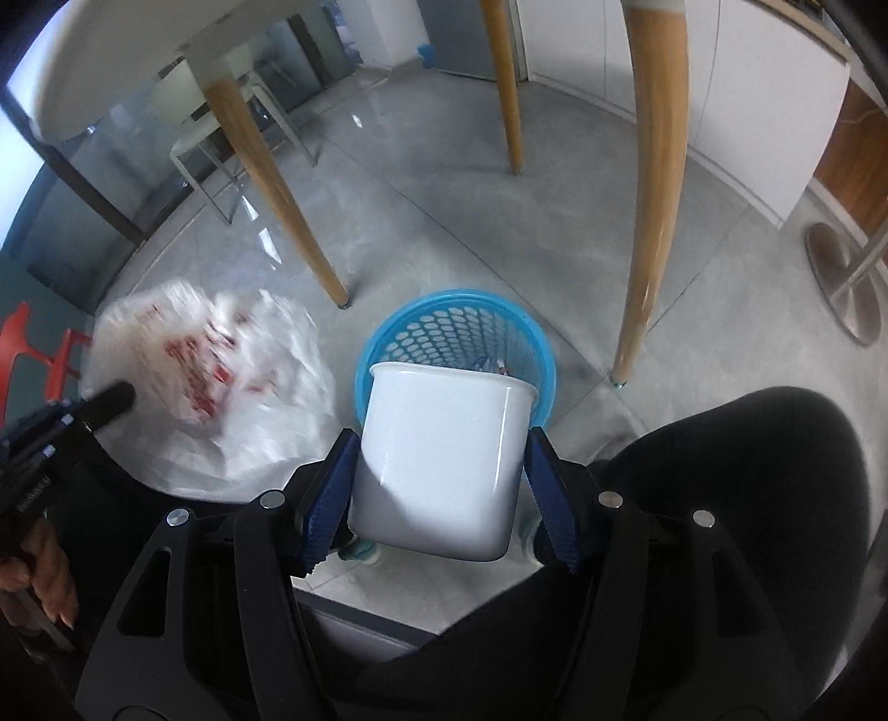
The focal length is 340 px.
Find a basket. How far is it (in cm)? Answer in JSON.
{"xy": [448, 329], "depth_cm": 56.3}
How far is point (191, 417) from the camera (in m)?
0.144
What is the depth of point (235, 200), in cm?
129.3
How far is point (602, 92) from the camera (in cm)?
89.6
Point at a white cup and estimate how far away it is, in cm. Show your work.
Location: (445, 434)
Edge pixels: (361, 449), (520, 473)
Span in the image = √((520 - 361)² + (473 - 449)²) = 161 px
True span ≈ 5.1 cm
Depth = focal length · true span / span in the image = 340 · 5.1 / 161 = 10.8 cm
